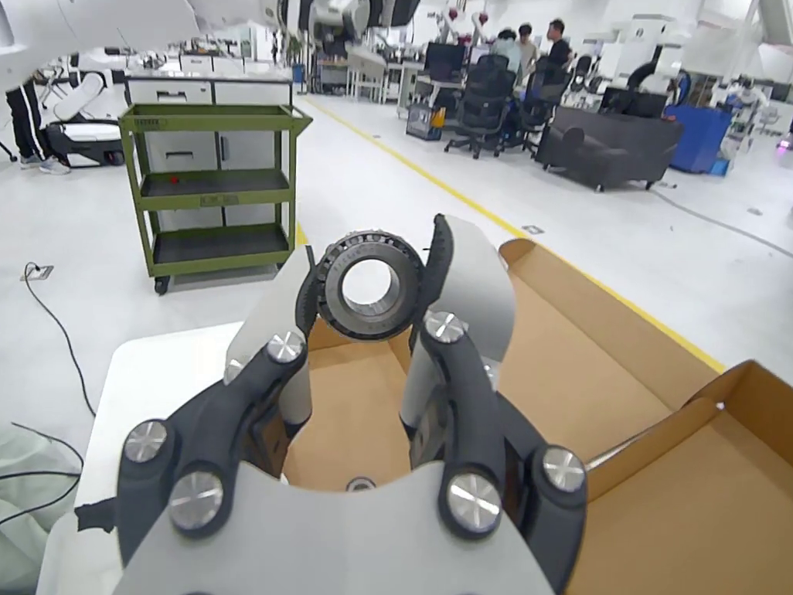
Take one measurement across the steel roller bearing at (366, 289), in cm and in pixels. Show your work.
True span ≈ 3.5 cm
Edge pixels: (359, 339), (375, 232)
Apparent span = √((375 - 359)² + (339 - 232)²) = 108 px
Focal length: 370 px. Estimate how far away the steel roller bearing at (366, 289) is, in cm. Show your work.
Distance = focal length · true span / apparent span = 370 · 3.5 / 108 = 12.0 cm
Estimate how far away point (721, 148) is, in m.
3.66
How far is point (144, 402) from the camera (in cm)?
49.9
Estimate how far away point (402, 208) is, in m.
2.50
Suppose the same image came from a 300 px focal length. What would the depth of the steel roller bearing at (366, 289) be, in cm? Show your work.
Distance = focal length · true span / apparent span = 300 · 3.5 / 108 = 9.7 cm
